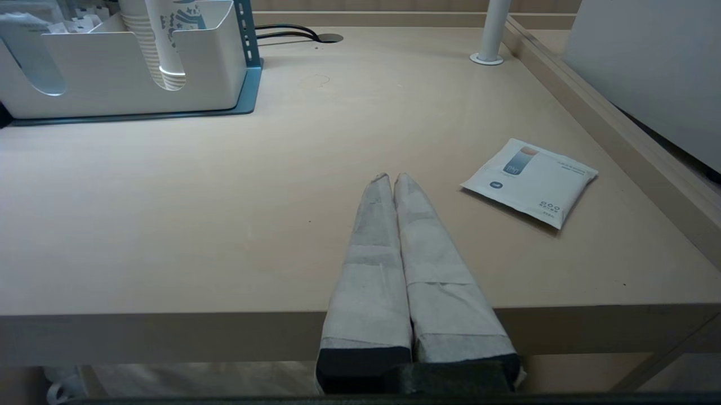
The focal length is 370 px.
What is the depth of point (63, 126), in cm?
46.6
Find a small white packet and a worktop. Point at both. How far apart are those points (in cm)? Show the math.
Small white packet: at (530, 181), depth ≈ 38.0 cm
Worktop: at (225, 225), depth ≈ 33.8 cm
Offset in the image plane ≈ 30.0 cm
Depth offset = 38.0 - 33.8 = 4.2 cm
Straight-line distance = √(offset in the image plane² + depth offset²) = √(30.0² + 4.2²) = 30.3 cm
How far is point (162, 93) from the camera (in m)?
0.463
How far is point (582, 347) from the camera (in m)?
0.325
